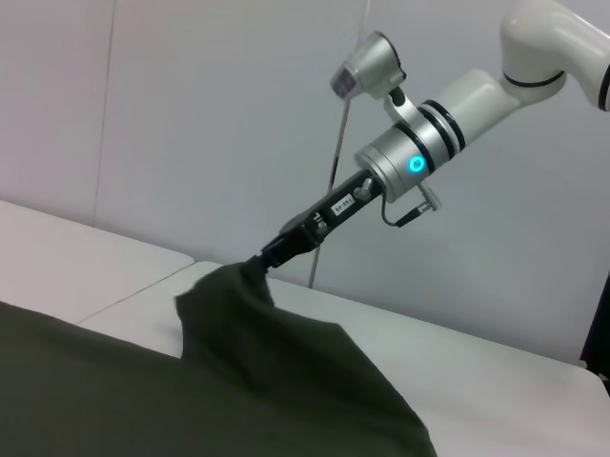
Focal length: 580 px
### Hey, which is nearer the camera, the pale wall @ (190, 113) or the spot @ (224, 301)?
The spot @ (224, 301)

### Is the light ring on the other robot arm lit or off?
It is lit, glowing blue.

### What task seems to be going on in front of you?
A robot arm seems to be handling a piece of dark green fabric on a white table, perhaps to fold or spread it.

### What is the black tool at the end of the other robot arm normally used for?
It is a gripper, normally used for grasping and holding things.

